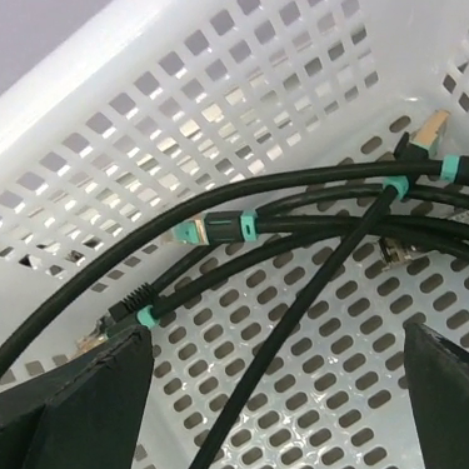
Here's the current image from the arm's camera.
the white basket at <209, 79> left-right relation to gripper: left
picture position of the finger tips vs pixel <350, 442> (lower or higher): higher
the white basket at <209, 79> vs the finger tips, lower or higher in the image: higher
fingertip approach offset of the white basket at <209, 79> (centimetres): 8
